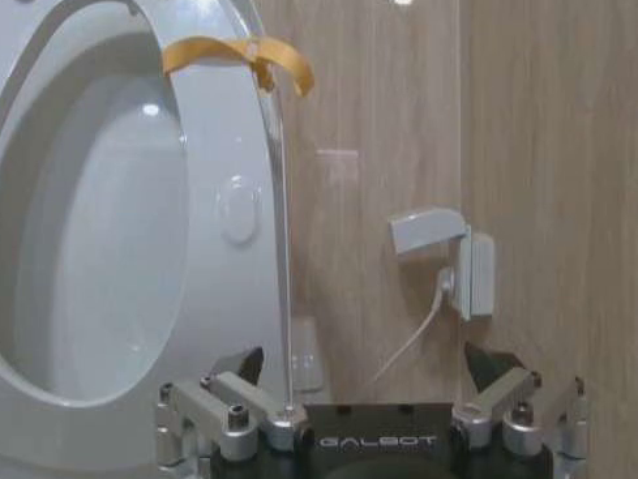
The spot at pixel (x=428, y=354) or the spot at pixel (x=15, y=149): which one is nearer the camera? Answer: The spot at pixel (x=15, y=149)
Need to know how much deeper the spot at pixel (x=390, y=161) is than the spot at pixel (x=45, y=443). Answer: 28.4 cm
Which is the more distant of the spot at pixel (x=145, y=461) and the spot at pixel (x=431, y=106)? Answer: The spot at pixel (x=431, y=106)
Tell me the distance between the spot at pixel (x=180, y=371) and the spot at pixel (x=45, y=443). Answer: 13.9 cm
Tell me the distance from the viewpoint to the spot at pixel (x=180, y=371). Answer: 38.0 cm
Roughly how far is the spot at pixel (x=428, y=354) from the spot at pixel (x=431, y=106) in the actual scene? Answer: 30.8 cm
